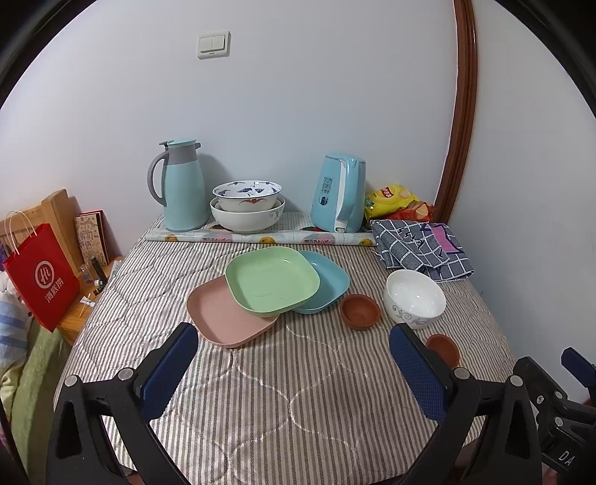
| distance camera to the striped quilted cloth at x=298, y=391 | 0.276m. |
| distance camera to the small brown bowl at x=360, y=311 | 0.390m. |
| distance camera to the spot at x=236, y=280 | 0.391m. |
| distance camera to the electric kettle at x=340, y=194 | 0.536m. |
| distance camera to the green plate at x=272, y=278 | 0.406m. |
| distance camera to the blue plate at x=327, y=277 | 0.456m. |
